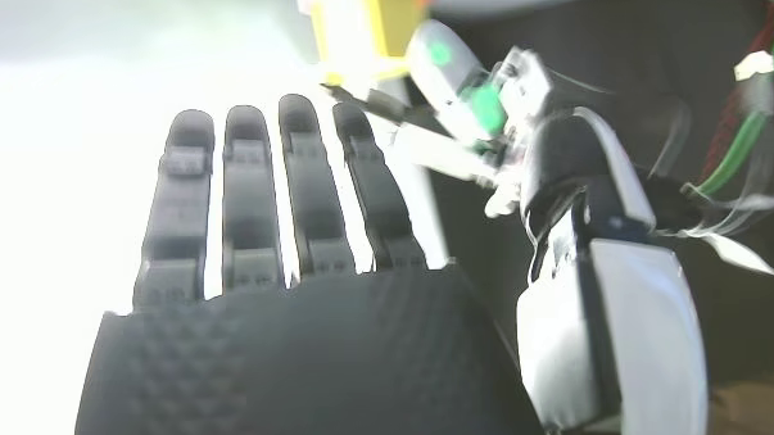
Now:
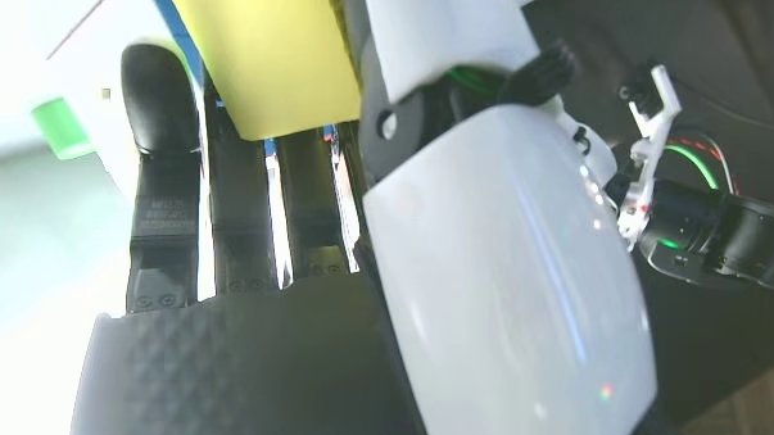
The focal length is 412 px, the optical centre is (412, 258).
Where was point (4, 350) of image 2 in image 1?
[159, 98]
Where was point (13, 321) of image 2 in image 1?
[170, 81]
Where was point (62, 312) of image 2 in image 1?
[203, 91]
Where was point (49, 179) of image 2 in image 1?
out of view
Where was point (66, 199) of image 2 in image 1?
[228, 15]
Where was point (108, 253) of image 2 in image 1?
[245, 66]
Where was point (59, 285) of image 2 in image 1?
[207, 72]
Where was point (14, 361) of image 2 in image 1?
[162, 108]
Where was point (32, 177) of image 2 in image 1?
out of view
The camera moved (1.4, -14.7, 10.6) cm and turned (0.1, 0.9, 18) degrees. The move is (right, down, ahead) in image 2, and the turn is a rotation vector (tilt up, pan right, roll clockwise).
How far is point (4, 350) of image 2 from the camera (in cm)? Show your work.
In image 1: (159, 98)
Lens distortion: too large to triangulate
Depth ≈ 30.0 cm
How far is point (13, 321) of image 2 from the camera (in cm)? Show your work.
In image 1: (170, 81)
Lens distortion: too large to triangulate
Depth ≈ 30.8 cm
